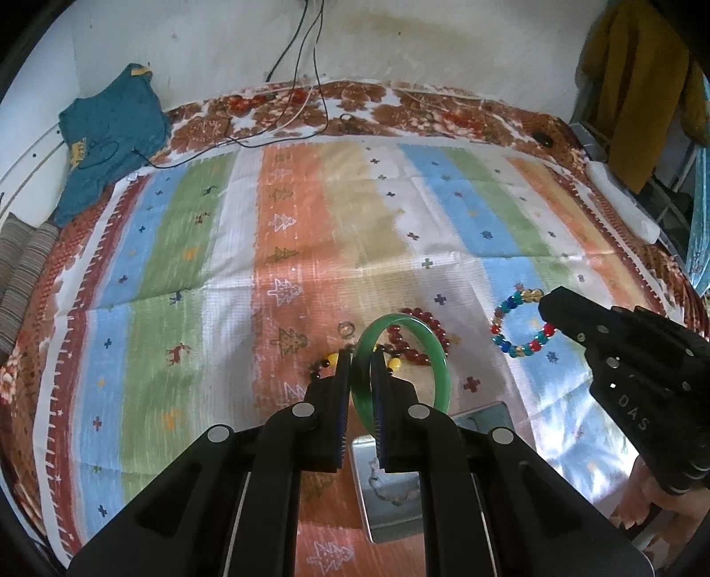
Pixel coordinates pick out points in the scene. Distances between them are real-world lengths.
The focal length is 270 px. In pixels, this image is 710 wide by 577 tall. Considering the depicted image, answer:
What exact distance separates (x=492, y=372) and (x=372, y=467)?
0.572 feet

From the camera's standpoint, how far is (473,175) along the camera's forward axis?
547mm

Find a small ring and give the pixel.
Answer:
(345, 329)

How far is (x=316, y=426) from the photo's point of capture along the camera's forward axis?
0.07 metres

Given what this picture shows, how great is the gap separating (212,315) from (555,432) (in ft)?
1.45

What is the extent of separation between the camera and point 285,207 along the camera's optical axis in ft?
1.37

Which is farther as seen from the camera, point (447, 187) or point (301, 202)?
point (447, 187)

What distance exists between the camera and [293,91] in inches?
27.20

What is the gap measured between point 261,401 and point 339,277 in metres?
0.18

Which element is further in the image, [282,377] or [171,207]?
[171,207]

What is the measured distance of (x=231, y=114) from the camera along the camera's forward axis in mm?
621

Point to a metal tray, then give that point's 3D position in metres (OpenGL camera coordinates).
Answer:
(391,511), at (0.029, -0.204, -0.194)

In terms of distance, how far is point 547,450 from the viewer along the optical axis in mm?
223

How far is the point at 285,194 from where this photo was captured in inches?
17.15

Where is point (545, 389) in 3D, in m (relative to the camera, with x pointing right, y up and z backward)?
(0.235, -0.123, -0.271)

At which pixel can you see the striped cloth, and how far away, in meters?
(311, 222), 0.403 meters

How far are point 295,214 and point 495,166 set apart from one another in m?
0.54

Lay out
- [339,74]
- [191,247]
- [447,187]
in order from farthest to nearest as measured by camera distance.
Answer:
[339,74], [447,187], [191,247]

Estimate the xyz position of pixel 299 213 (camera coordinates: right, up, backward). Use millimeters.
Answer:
(-95, 126, -413)

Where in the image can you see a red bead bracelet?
(435,324)

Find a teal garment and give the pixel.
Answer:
[107, 133]

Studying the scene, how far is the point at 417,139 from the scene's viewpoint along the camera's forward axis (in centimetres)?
62.9

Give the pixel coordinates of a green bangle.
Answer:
[439,364]
